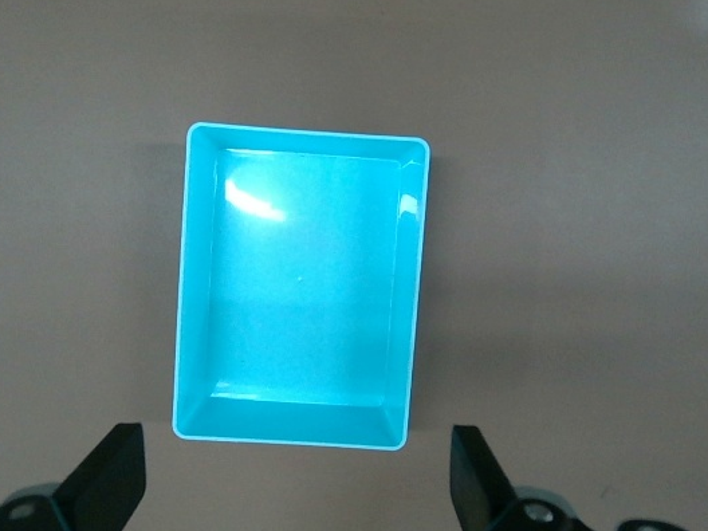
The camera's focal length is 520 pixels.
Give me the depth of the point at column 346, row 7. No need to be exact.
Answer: Along the camera's viewing axis, the point at column 346, row 7 is 24 in out.
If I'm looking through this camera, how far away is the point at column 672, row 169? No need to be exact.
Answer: From the look of it, the point at column 672, row 169 is 26 in from the camera.
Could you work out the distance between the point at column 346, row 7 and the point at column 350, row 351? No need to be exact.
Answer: Between the point at column 346, row 7 and the point at column 350, row 351, the distance is 16 in.
